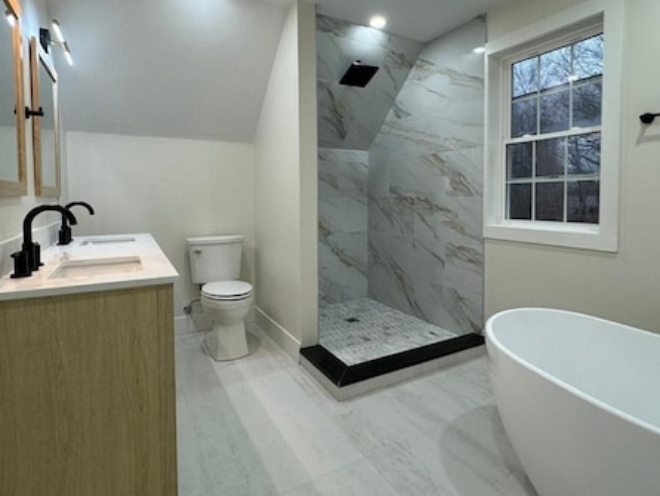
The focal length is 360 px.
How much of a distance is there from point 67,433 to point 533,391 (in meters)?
1.53

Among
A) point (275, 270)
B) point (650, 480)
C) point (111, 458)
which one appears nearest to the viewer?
point (650, 480)

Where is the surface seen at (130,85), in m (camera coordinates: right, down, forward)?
(-1.42, -1.19, 2.56)

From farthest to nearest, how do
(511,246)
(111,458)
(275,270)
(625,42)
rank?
(275,270) > (511,246) > (625,42) > (111,458)

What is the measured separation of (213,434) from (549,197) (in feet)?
8.10

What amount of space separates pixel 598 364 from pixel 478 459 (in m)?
0.74

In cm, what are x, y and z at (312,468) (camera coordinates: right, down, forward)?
(-7, 96, 170)

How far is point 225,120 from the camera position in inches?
118

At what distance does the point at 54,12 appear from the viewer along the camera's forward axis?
2.15 metres

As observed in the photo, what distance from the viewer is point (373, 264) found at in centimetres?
401

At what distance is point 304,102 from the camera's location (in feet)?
7.82

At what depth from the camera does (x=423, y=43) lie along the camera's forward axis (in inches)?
117

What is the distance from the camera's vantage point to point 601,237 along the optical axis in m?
1.97

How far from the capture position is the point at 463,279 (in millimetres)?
2880

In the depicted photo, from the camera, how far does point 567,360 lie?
183cm

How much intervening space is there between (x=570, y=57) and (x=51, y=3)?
10.6 ft

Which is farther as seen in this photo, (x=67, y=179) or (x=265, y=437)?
(x=67, y=179)

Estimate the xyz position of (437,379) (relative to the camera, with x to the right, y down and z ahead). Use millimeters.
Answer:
(707, 837, 2400)

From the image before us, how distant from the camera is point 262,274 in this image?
3.28 meters

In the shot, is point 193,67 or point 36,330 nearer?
point 36,330

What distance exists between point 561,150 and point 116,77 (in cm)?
308

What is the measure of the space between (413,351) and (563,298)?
1.02 m

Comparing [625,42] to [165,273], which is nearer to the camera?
[165,273]
